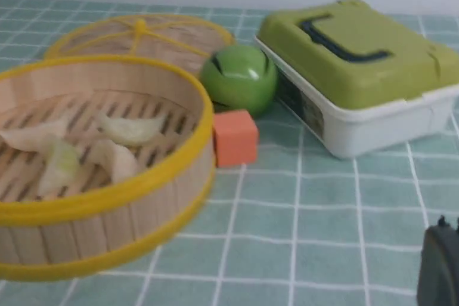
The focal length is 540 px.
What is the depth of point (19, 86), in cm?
49.6
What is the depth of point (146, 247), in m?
0.380
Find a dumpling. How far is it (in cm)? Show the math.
Position in the image: (110, 155)
Edges: (104, 168), (127, 148)
Apparent span = sqrt((127 - 104)**2 + (168 - 148)**2) = 30 px
True span ~ 2.2 cm
Depth = focal length * true span / apparent span = 540 * 2.2 / 30 = 39.6 cm
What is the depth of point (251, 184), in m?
0.445
